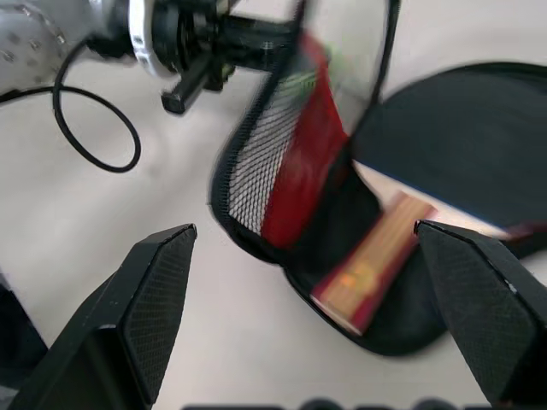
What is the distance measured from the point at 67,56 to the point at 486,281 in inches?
10.61

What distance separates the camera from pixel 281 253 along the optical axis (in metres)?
0.220

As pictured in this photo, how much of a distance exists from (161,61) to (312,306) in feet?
0.637

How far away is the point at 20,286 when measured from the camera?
0.951ft

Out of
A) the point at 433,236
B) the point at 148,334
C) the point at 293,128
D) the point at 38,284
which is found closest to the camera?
the point at 148,334

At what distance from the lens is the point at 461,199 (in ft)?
0.776

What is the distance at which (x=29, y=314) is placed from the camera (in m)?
0.271

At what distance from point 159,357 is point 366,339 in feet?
0.526

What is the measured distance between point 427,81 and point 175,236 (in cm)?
29.6

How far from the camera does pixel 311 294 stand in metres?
0.215

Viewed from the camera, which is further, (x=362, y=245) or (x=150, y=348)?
(x=362, y=245)

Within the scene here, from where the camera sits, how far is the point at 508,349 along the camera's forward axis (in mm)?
65

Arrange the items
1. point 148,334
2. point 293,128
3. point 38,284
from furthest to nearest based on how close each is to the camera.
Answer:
point 38,284 → point 293,128 → point 148,334

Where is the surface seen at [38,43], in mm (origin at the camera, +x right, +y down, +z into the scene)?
(-147, -102, 212)

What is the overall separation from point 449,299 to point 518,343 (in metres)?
0.025

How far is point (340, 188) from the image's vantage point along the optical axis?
0.864 ft

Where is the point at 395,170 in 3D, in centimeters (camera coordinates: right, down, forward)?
(9.7, -2.6, 25.9)

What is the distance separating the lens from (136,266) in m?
0.072

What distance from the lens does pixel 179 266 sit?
0.091 meters

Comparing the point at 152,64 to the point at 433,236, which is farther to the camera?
the point at 152,64

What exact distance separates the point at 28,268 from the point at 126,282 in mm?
301

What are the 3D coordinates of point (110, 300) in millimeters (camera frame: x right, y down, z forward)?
(-30, 18, 64)

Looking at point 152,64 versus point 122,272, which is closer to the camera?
point 122,272
